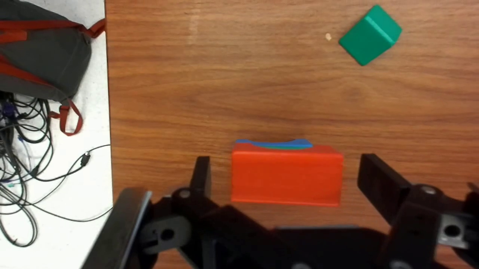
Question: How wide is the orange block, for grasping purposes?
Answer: 34 millimetres.

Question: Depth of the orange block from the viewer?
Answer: 171 millimetres.

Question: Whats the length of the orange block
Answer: 67 millimetres.

